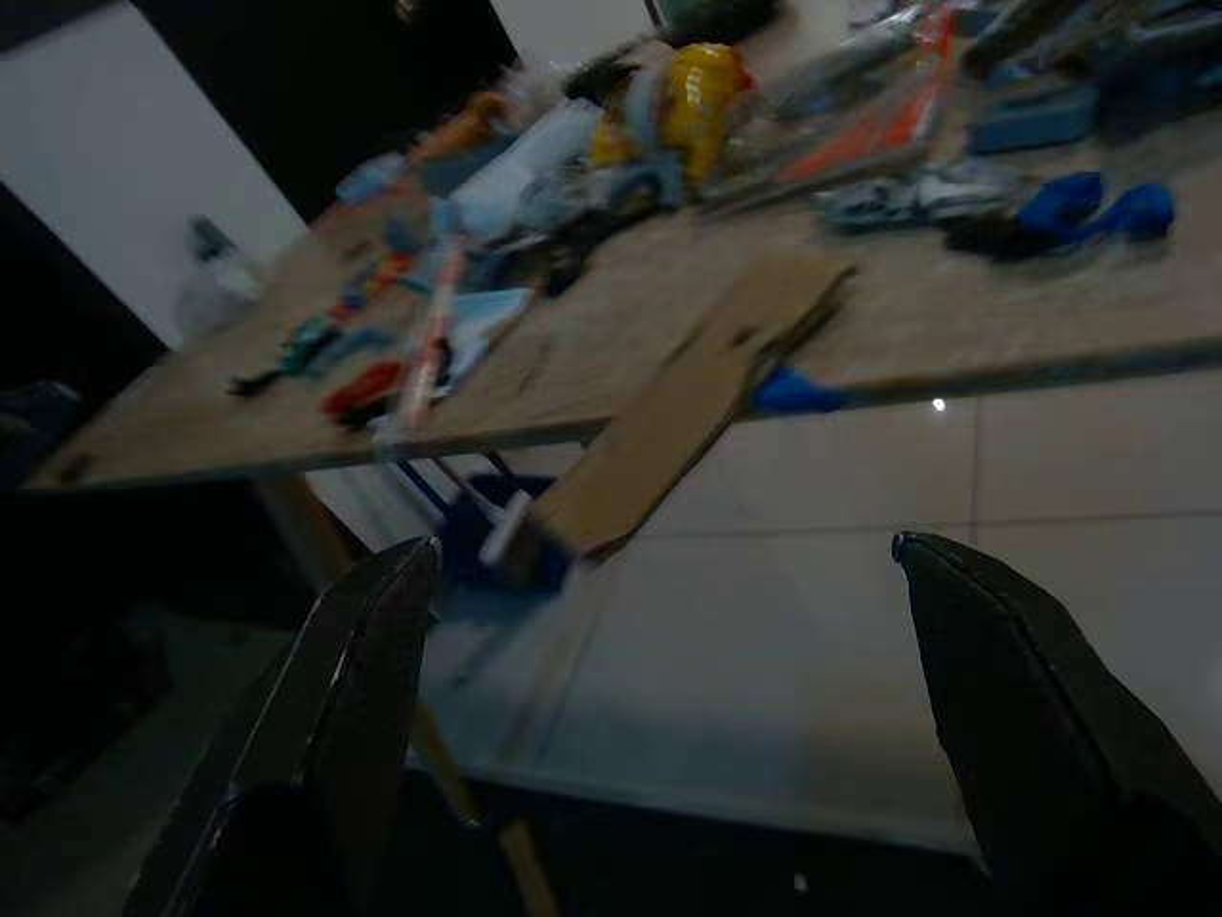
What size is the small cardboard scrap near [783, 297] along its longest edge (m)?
around 0.154 m
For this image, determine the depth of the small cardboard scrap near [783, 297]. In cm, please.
around 29.7 cm
